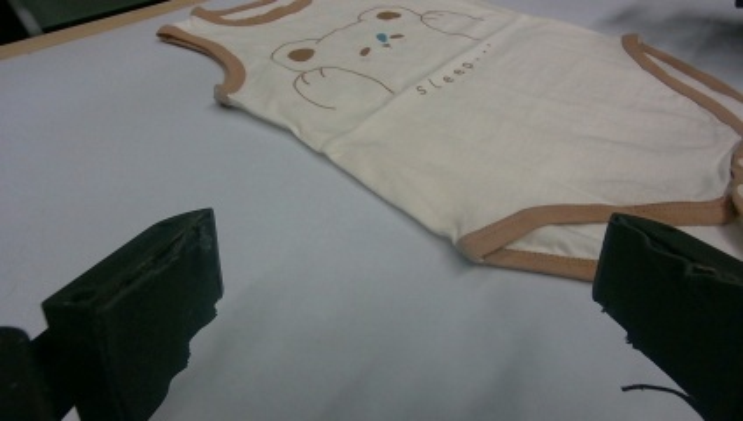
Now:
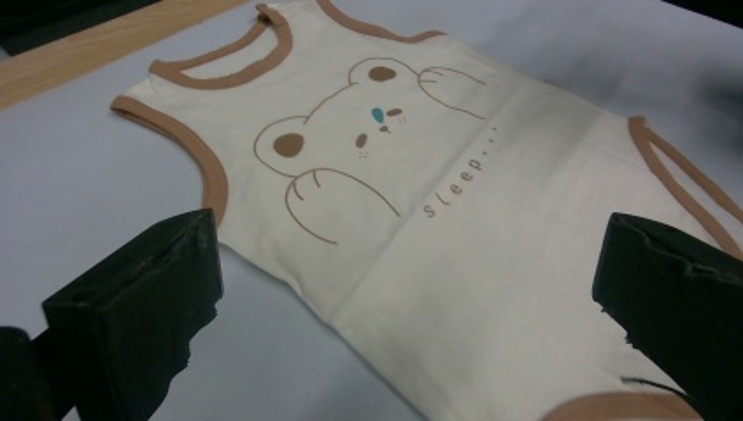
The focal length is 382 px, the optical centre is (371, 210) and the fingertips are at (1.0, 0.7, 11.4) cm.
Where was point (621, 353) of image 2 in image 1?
[603, 181]
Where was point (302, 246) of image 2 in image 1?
[304, 108]
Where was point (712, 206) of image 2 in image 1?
[708, 90]
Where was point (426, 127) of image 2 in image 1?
[425, 44]
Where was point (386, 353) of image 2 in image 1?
[370, 168]
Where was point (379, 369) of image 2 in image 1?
[362, 179]
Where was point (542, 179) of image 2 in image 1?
[532, 74]
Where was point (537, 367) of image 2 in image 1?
[516, 185]
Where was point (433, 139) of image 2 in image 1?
[430, 51]
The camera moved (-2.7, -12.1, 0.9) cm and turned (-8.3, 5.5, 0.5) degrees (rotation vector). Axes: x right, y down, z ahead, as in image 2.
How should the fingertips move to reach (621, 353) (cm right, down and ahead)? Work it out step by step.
Same point in image 1: (603, 181)
Lens distortion: small
Without the rotation = (603, 181) rotated by (8.3, -5.5, -0.5) degrees = (559, 125)
Disparity in y = 125 − 353 = -228 px
Pixels from centre = 125 − 210 = -85 px
Depth = (focal length × move down − pixels from centre × move ahead) / disparity = (382 × (-12.1) − (-85) × 0.9) / (-228) = (-4622.2 − (-76.5)) / (-228) = -4545.7 / (-228) = 19.9 cm
Right of the camera ≈ 13.2 cm
Down from the camera ≈ 7.5 cm
From the fingertips = (right, down, depth) − fingertips = (13.2, 7.5, 19.9) − (1.0, 0.7, 11.4) = (12.2, 6.8, 8.5) cm
Between the fingers? no
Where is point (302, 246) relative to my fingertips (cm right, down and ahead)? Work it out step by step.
Same point in image 1: (304, 108)
Lens distortion: small
Without the rotation = (304, 108) rotated by (8.3, -5.5, -0.5) degrees = (260, 44)
Disparity in y = 44 − 246 = -202 px
Pixels from centre = 44 − 210 = -166 px
Depth = (focal length × move down − pixels from centre × move ahead) / disparity = (382 × (-12.1) − (-166) × 0.9) / (-202) = (-4622.2 − (-149.4)) / (-202) = -4472.8 / (-202) = 22.1 cm
Right of the camera = (x − centre x) × depth / focal length = (302 − 371) × 22.1 / 382 = -4.0 cm
Down from the camera = (y − centre y) × depth / focal length = (246 − 210) × 22.1 / 382 = 2.1 cm
From the fingertips = (right, down, depth) − fingertips = (-4.0, 2.1, 22.1) − (1.0, 0.7, 11.4) = (-5.0, 1.4, 10.7) cm
Between the fingers? no
